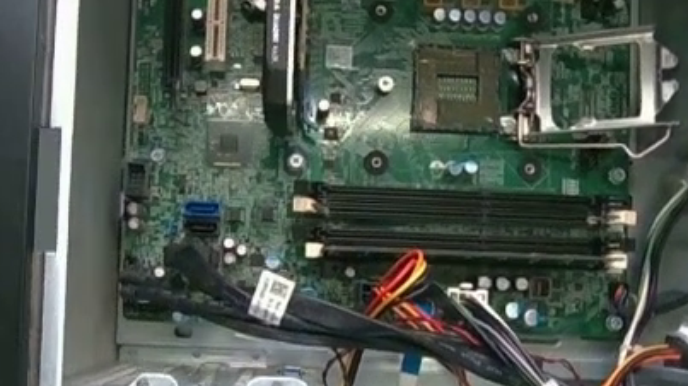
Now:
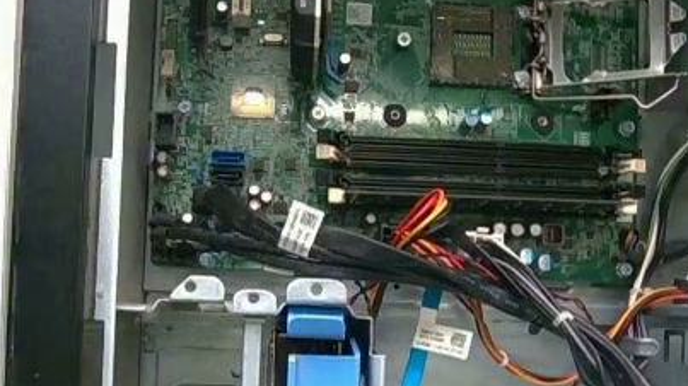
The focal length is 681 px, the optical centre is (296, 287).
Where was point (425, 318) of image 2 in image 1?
[405, 383]
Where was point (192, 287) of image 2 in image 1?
[144, 385]
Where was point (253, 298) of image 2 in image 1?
out of view
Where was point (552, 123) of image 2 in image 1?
[539, 171]
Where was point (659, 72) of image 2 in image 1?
[650, 121]
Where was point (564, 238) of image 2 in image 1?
[551, 290]
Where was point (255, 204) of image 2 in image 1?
[230, 257]
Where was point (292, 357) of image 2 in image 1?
out of view
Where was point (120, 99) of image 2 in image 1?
[65, 188]
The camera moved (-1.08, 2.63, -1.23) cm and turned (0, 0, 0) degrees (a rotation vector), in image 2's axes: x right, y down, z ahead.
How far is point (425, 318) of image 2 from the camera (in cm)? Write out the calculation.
Match in image 1: (405, 383)
Lens distortion: small
Without the rotation = (405, 383) rotated by (0, 0, 0) degrees = (405, 383)
Shift in y = 383 - 318 = 65 px
Pixels from centre = 383 - 287 = 96 px
Depth = (focal length × move down - pixels from centre × move ahead) / shift = (681 × 2.63 - 96 × (-1.23)) / 65 = (1791.03 - (-118.08)) / 65 = 1909.11 / 65 = 29.4 cm
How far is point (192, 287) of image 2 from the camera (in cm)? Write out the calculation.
Match in image 1: (144, 385)
Lens distortion: small
Without the rotation = (144, 385) rotated by (0, 0, 0) degrees = (144, 385)
Shift in y = 385 - 287 = 98 px
Pixels from centre = 385 - 287 = 98 px
Depth = (focal length × move down - pixels from centre × move ahead) / shift = (681 × 2.63 - 98 × (-1.23)) / 98 = (1791.03 - (-120.54)) / 98 = 1911.57 / 98 = 19.5 cm
